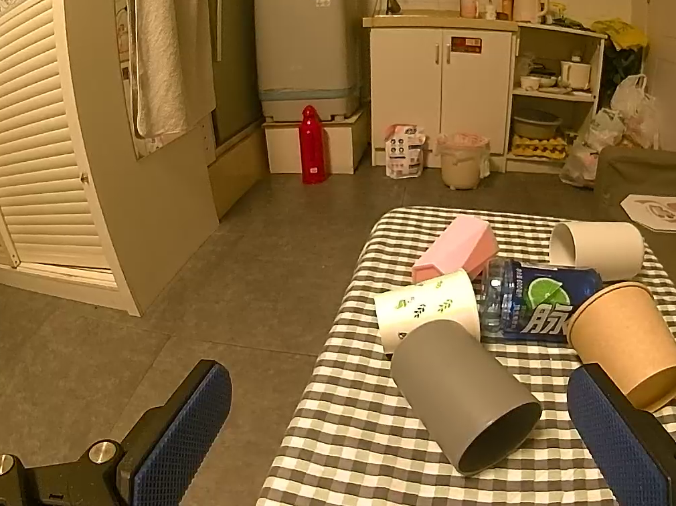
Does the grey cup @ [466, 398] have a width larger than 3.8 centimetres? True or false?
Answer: True
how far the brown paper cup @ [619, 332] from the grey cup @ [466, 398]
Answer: 14 centimetres
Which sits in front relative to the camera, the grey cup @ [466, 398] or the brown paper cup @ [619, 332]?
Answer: The grey cup
